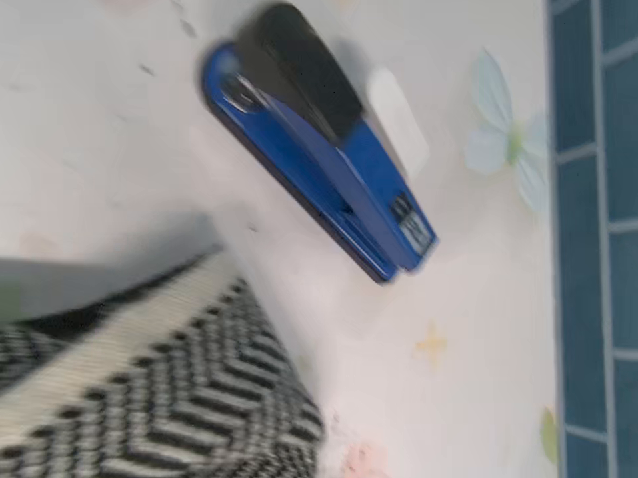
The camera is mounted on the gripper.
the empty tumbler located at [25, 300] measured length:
No empty tumbler visible
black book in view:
No
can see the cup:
No
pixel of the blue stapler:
[322, 140]
